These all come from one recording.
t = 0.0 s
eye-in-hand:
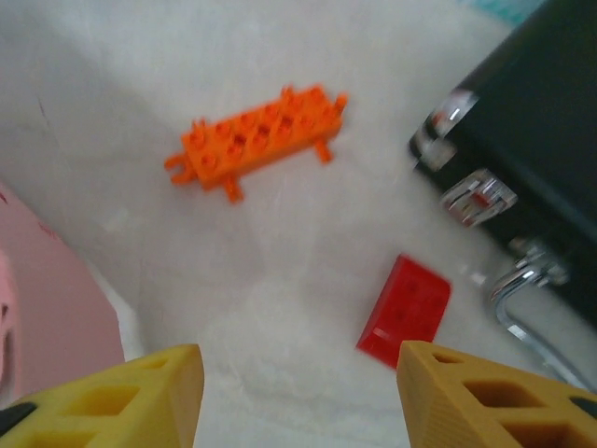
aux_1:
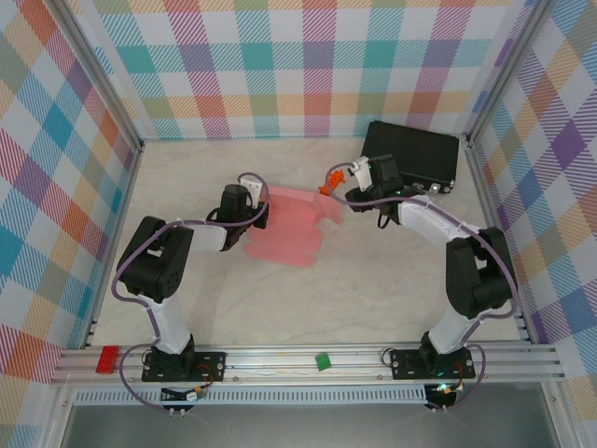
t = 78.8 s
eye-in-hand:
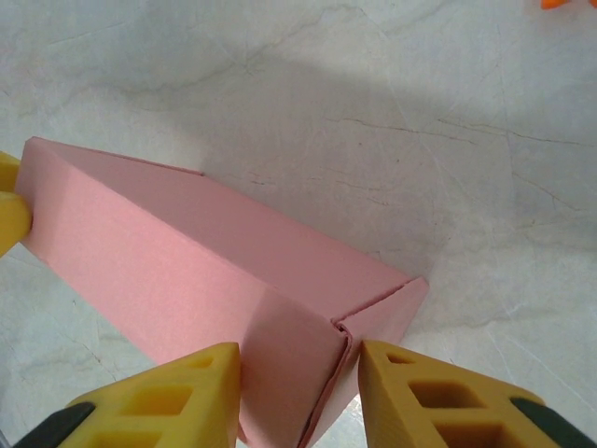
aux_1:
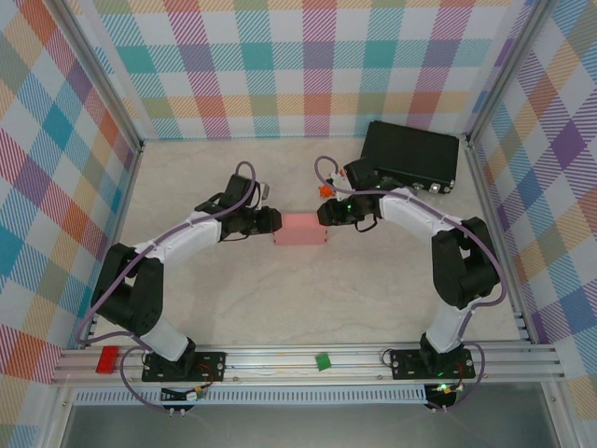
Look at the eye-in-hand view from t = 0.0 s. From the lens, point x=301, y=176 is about 236 mm away.
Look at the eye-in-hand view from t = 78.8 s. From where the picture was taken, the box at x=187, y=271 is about 105 mm away.
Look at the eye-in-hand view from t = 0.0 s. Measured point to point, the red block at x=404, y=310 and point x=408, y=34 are 215 mm apart.
